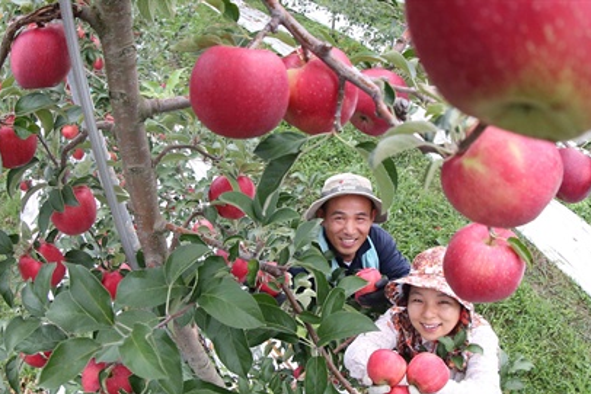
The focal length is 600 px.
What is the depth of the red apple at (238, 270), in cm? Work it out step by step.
Endpoints: (240, 257), (240, 282)
True span ~ 5.2 cm
Span in pixels = 282 - 257 = 25 px
Depth = focal length * true span / span in pixels = 600 * 5.2 / 25 = 124.8 cm
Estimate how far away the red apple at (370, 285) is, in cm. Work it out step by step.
Endpoints: (366, 267), (366, 294)
True span ~ 8.7 cm
Span in pixels = 294 - 267 = 27 px
Depth = focal length * true span / span in pixels = 600 * 8.7 / 27 = 193.3 cm
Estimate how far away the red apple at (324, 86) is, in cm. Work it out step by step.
Endpoints: (331, 49), (331, 131)
True span ~ 8.4 cm
Span in pixels = 131 - 49 = 82 px
Depth = focal length * true span / span in pixels = 600 * 8.4 / 82 = 61.5 cm
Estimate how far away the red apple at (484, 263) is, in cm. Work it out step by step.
Endpoints: (442, 263), (526, 263)
True span ~ 11.0 cm
Span in pixels = 526 - 442 = 84 px
Depth = focal length * true span / span in pixels = 600 * 11.0 / 84 = 78.6 cm
